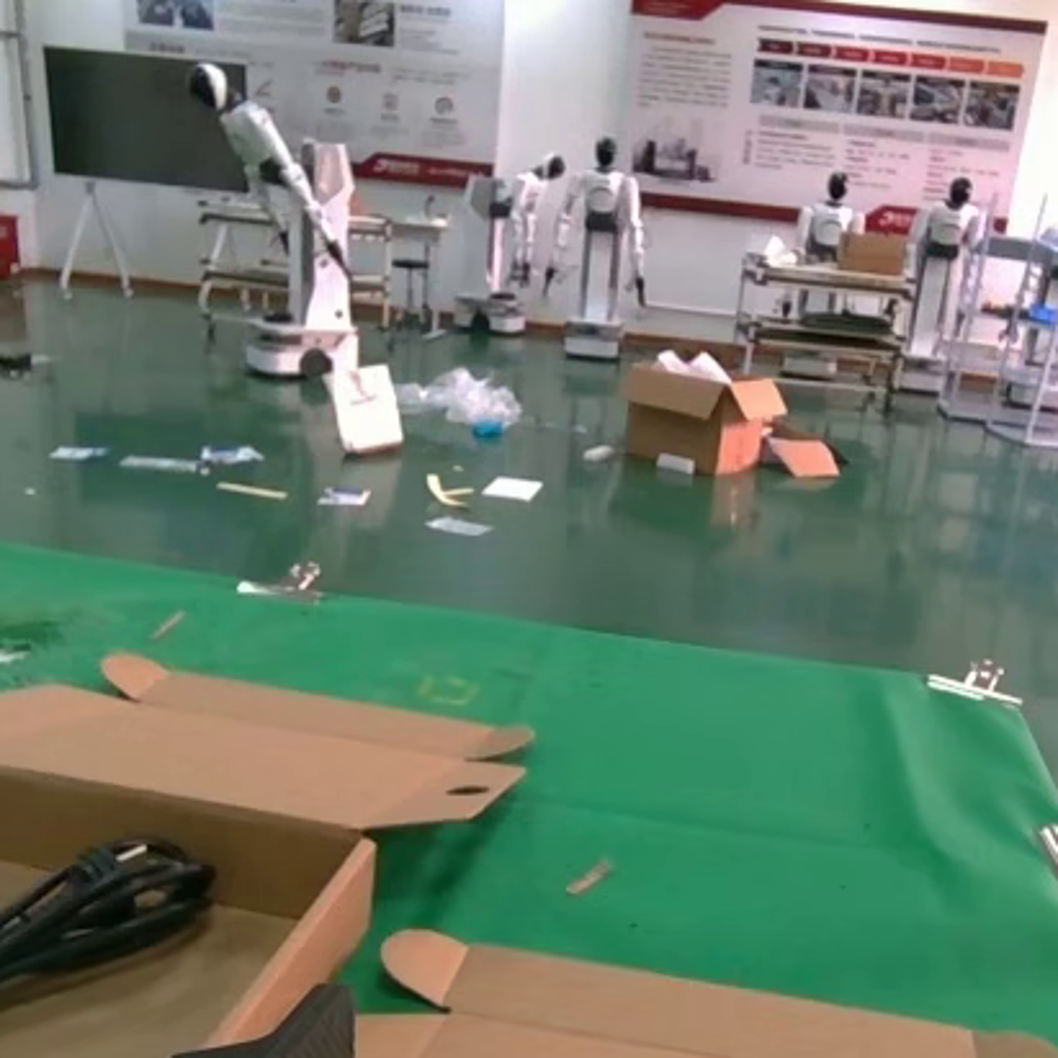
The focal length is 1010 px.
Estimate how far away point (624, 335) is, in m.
7.043
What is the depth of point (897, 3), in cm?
626.8
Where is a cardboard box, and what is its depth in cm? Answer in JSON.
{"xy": [868, 253], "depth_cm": 656.3}
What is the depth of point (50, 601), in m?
0.819
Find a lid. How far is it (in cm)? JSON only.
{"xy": [68, 732], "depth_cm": 56.8}
